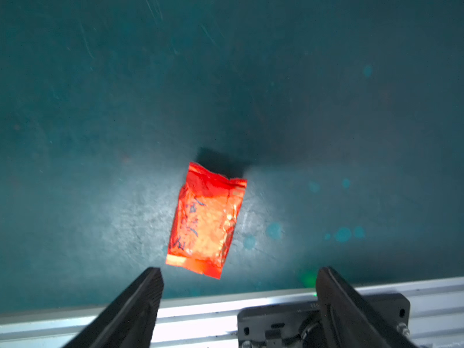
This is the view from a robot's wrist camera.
how far left-right is the shiny red foil tea bag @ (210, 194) relative to the hand
I need it in cm. A rough figure will do. Just the number. Count right as positive. -2
From the fingertips, how far forward (along the gripper axis) is the shiny red foil tea bag in cm? A rough figure will do. Just the number. 8
